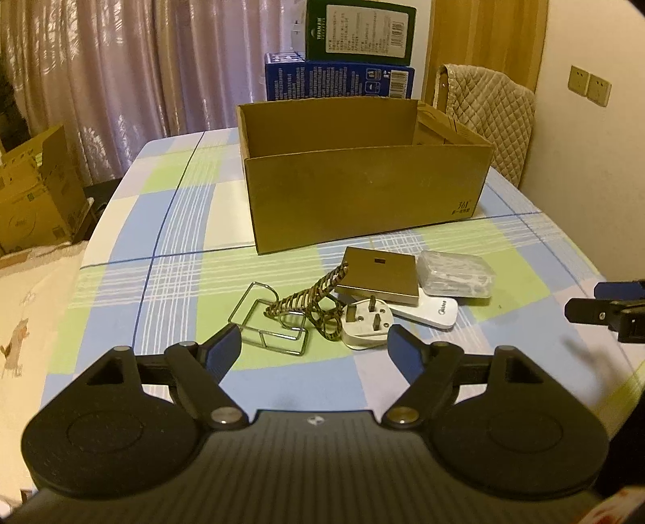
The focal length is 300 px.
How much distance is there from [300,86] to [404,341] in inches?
19.59

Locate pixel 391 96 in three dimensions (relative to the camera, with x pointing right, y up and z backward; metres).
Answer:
(0.146, 0.309, -0.511)

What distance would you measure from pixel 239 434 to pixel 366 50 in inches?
22.68

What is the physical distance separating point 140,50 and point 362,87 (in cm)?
128.0

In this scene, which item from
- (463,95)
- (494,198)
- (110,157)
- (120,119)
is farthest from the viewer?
(110,157)

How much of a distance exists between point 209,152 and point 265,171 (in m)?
0.37

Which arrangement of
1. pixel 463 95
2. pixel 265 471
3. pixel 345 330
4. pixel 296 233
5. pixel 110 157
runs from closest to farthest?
pixel 265 471 < pixel 345 330 < pixel 296 233 < pixel 463 95 < pixel 110 157

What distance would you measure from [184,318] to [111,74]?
151.3 centimetres

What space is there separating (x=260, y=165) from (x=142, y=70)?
1.41m

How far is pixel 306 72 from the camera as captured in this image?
0.46 metres

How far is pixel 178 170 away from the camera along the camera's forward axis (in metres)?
0.53

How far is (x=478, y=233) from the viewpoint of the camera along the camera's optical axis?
0.41 m

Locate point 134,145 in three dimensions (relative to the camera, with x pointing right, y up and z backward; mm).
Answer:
(-985, 604, -1347)

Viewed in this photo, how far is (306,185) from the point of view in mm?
316

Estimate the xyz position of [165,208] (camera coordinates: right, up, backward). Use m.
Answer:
(-0.242, 0.078, -0.441)

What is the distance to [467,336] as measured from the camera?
11.04 inches

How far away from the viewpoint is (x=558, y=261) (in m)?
0.36

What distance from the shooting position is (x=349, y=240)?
0.39 m

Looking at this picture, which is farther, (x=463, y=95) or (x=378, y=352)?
(x=463, y=95)

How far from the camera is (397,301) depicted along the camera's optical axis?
292 mm

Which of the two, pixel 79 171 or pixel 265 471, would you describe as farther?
pixel 79 171

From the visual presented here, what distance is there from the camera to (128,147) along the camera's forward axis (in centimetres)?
134.2
